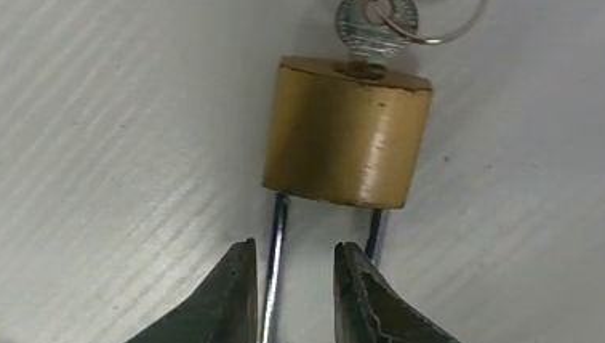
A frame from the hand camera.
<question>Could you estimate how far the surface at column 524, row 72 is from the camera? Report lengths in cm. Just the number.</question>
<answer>14.0</answer>
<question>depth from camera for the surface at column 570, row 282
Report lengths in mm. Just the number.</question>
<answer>158</answer>
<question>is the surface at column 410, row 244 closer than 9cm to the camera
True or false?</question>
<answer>false</answer>
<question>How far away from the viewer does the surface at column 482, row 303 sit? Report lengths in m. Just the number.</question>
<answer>0.160</answer>
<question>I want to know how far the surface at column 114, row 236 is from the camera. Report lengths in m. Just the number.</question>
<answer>0.156</answer>
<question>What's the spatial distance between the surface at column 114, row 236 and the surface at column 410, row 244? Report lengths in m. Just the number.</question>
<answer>0.067</answer>
